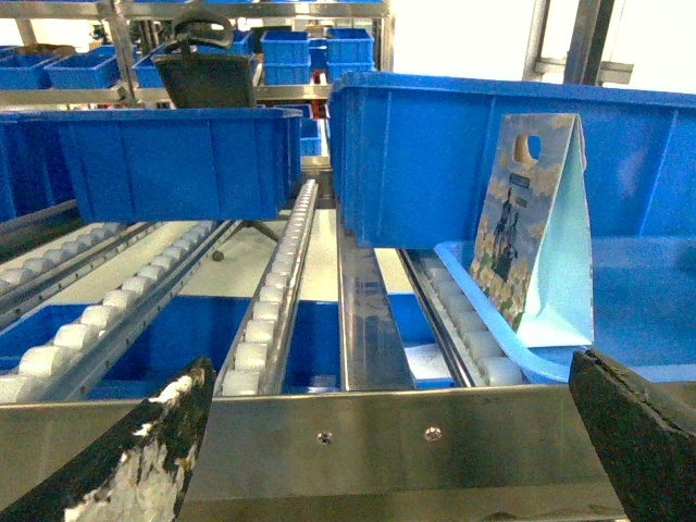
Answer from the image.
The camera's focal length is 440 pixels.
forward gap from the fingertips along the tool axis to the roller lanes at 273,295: 26.4 centimetres.
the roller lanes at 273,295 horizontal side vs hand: Left.
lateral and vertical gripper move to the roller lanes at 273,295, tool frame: Left by 8.7 centimetres, then down by 16.0 centimetres.
